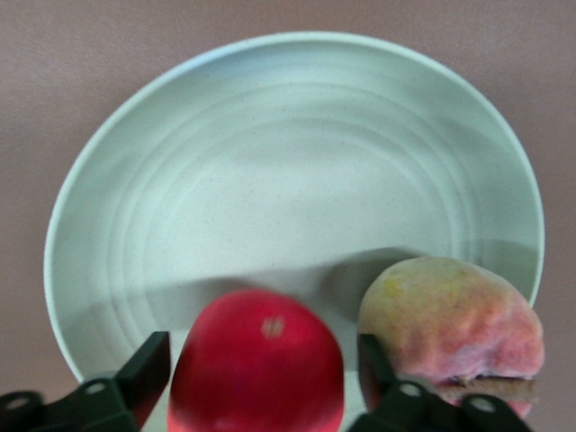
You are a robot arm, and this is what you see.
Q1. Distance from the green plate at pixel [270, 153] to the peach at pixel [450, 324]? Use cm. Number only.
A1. 10.2

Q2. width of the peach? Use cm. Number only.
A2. 4.9

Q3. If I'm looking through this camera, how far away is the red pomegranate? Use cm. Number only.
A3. 12.8

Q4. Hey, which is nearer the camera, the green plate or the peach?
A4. peach

